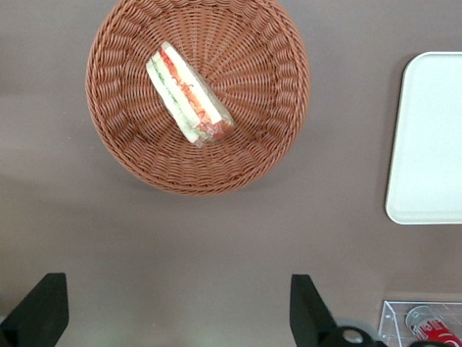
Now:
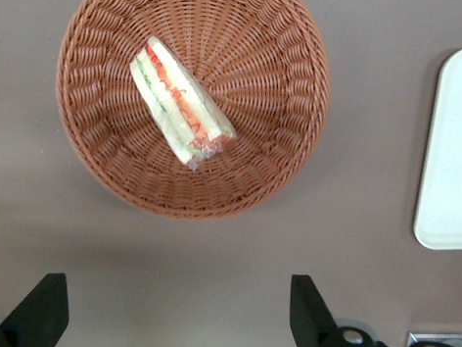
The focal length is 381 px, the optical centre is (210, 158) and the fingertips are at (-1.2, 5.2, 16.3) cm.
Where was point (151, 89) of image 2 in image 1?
[164, 84]
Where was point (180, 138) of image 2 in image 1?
[188, 123]
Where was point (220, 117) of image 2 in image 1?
[221, 107]
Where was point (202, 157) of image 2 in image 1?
[206, 138]
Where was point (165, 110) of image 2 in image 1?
[176, 100]
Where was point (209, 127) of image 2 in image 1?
[212, 114]
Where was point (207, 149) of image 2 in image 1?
[210, 131]
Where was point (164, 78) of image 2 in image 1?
[175, 75]
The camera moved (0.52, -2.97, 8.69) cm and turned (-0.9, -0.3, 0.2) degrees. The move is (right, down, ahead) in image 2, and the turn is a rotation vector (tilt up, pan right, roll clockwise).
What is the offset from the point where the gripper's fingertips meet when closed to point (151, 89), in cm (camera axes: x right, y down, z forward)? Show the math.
In image 1: (164, 84)
Lens distortion: small
With the camera's turn undone = (164, 84) rotated by (0.9, 0.3, -0.2) degrees = (166, 78)
Parallax in x = 166 − 151 = 15 px
Pixels from centre = 166 − 210 = -44 px
Depth = (focal length × move right − pixels from centre × move ahead) ÷ parallax = (381 × 0.52 − (-44) × 8.69) ÷ 15 = (198.12 − (-382.36)) ÷ 15 = 580.48 ÷ 15 = 38.7 cm
Right of the camera = (x − centre x) × depth ÷ focal length = (151 − 210) × 38.7 ÷ 381 = -6.0 cm
Down from the camera = (y − centre y) × depth ÷ focal length = (89 − 158) × 38.7 ÷ 381 = -7.0 cm
Offset = (right, down, depth) − fingertips = (-6.0, -7.0, 38.7) − (-1.2, 5.2, 16.3) = (-4.8, -12.2, 22.4) cm
Is that point where the fingertips would close? no
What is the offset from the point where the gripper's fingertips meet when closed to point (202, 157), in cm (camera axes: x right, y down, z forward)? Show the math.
In image 1: (206, 138)
Lens distortion: small
With the camera's turn undone = (206, 138) rotated by (0.9, 0.3, -0.2) degrees = (208, 132)
Parallax in y = 132 − 157 = -25 px
Pixels from centre = 132 − 158 = -26 px
Depth = (focal length × move down − pixels from centre × move ahead) ÷ parallax = (381 × (-2.97) − (-26) × 8.69) ÷ (-25) = (-1131.57 − (-225.94)) ÷ (-25) = -905.63 ÷ (-25) = 36.2 cm
Right of the camera = (x − centre x) × depth ÷ focal length = (202 − 210) × 36.2 ÷ 381 = -0.8 cm
Down from the camera = (y − centre y) × depth ÷ focal length = (157 − 158) × 36.2 ÷ 381 = -0.1 cm
Offset = (right, down, depth) − fingertips = (-0.8, -0.1, 36.2) − (-1.2, 5.2, 16.3) = (0.4, -5.3, 19.9) cm
Is that point where the fingertips would close? no
